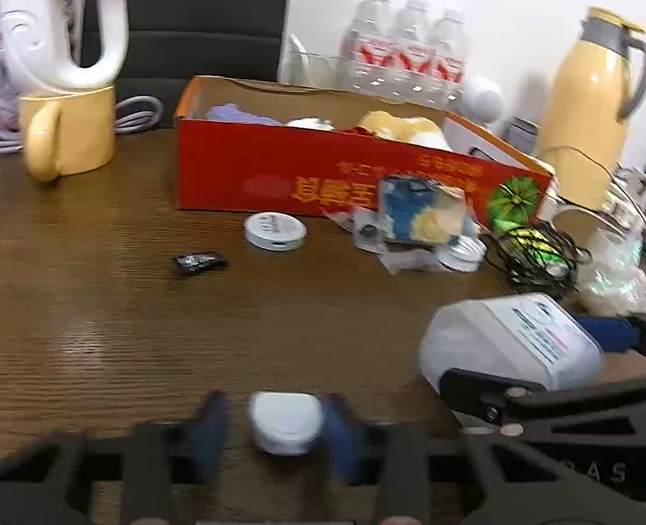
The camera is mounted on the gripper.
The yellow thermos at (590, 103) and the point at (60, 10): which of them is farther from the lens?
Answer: The yellow thermos.
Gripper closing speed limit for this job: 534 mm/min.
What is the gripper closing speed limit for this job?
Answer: The gripper closing speed limit is 534 mm/min.
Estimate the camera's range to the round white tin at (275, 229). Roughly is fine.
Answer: 282 millimeters.
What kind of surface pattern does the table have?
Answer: The table has a dark brown wood grain pattern.
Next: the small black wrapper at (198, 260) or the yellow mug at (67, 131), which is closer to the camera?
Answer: The small black wrapper.
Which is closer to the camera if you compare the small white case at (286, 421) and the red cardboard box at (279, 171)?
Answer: The small white case.
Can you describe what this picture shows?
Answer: A black gripper is near a small white object on a cluttered brown table with an open box, a mug, a thermos, cables and plastic containers.
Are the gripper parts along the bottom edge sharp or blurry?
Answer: Somewhat blurry
